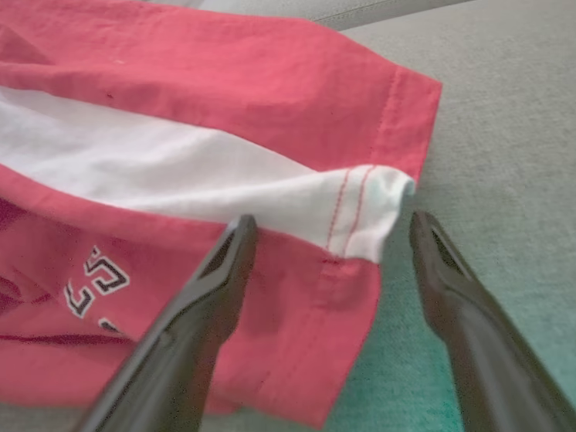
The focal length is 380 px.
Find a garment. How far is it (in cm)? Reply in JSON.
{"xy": [68, 124], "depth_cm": 13.3}
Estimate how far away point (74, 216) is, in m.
0.11
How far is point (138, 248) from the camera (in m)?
0.12
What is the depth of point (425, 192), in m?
0.16
